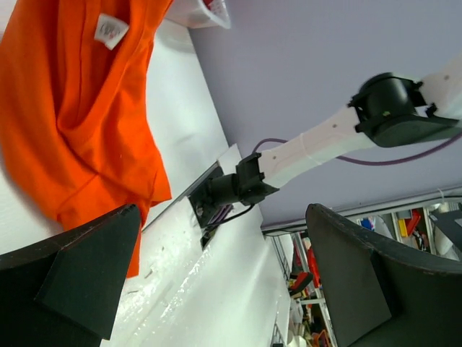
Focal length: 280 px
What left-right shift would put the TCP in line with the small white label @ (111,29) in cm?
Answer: 10 left
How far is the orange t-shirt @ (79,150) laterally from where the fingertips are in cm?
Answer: 15 left
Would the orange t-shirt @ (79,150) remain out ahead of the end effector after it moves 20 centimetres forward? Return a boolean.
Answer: false
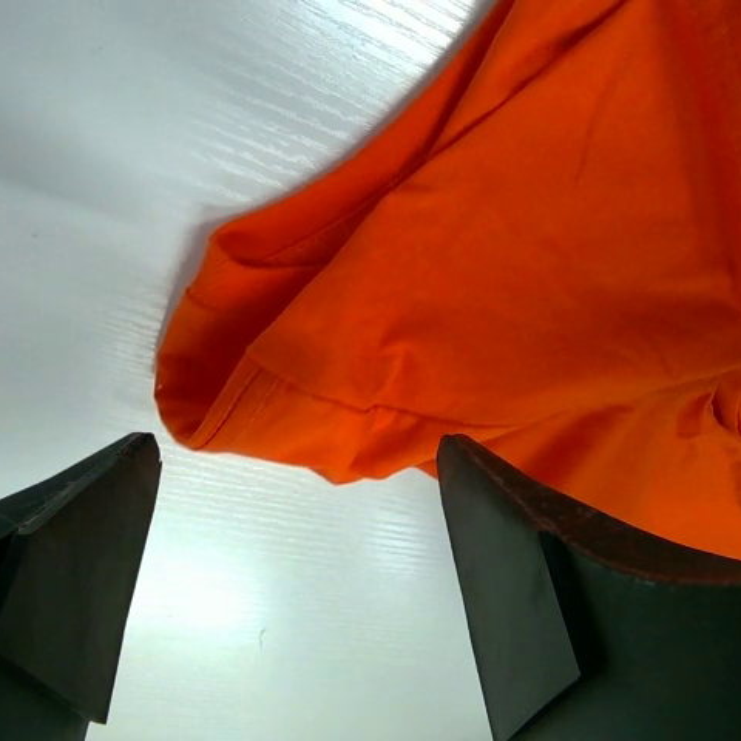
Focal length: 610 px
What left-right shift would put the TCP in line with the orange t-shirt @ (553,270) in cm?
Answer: 9 right
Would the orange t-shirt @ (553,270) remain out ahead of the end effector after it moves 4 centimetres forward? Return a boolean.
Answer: true
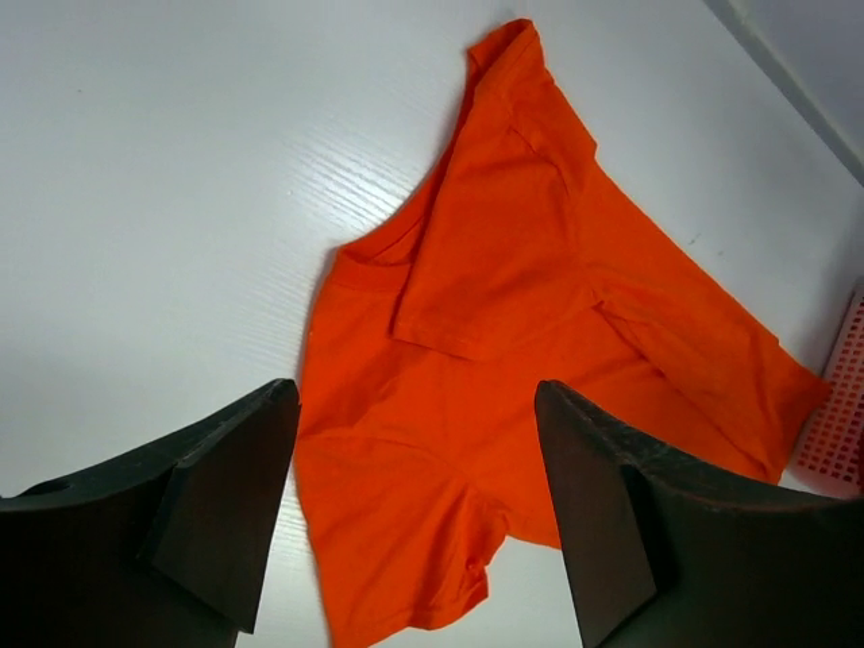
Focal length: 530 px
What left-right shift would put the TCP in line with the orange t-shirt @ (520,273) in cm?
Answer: 7 right
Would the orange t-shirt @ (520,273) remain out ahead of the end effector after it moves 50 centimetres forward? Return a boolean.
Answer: false
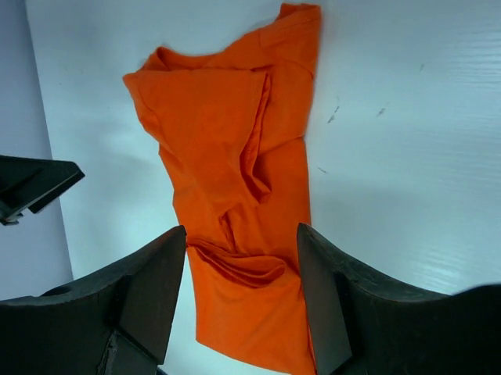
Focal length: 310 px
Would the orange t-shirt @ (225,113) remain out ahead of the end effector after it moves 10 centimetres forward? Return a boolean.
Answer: true
